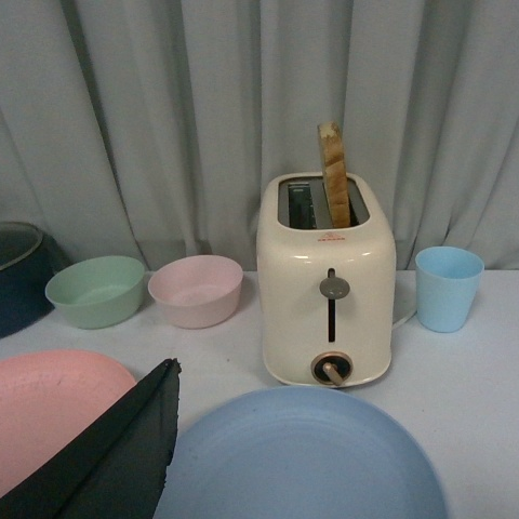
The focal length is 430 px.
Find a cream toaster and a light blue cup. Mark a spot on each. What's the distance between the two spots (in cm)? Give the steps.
Cream toaster: pixel (325, 276), depth ≈ 35.9 cm
Light blue cup: pixel (436, 308), depth ≈ 49.1 cm
Difference in the image plane ≈ 13.9 cm
Depth difference = 49.1 - 35.9 = 13.2 cm
Straight-line distance = sqrt(difference in the image plane^2 + depth difference^2) = sqrt(13.9^2 + 13.2^2) = 19.2 cm
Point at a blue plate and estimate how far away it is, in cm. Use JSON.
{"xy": [292, 453], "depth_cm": 36.4}
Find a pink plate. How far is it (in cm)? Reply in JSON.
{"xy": [25, 406], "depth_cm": 41.6}
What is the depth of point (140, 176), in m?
0.551
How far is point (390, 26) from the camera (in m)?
0.431
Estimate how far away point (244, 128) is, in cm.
50.2
